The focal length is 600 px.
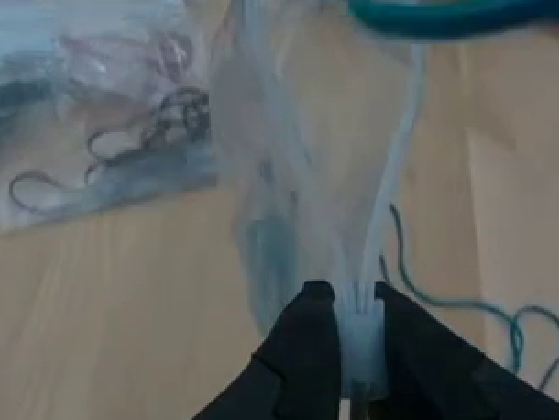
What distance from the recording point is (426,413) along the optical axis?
0.068 metres

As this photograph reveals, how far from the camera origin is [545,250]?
0.407m

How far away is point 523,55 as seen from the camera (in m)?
0.525

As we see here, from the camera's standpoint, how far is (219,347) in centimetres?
32.1

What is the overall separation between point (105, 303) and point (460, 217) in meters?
0.239

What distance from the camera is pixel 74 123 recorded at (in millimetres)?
370

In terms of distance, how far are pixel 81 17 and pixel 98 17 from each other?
1.1 cm

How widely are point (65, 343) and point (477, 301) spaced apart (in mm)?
243

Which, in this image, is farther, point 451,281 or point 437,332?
point 451,281

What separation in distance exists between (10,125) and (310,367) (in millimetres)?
330

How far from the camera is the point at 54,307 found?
0.315 metres

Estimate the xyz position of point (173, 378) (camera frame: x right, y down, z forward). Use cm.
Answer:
(-5.4, 8.6, 30.7)

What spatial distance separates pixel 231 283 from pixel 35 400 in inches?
4.56

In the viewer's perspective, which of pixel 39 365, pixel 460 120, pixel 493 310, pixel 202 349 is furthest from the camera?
pixel 460 120

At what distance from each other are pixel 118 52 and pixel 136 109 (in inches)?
1.79

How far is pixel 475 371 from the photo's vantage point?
0.070 meters

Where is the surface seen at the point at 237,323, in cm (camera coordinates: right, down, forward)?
(-2.3, 6.3, 33.0)

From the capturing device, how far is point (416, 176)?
0.418 metres

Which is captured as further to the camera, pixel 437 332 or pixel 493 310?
pixel 493 310

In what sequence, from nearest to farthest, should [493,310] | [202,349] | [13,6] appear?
[202,349]
[493,310]
[13,6]

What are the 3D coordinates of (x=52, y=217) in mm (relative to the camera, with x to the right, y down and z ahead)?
(-128, 4, 340)

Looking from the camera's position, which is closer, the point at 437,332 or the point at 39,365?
the point at 437,332

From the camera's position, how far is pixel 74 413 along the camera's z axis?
28.9 centimetres
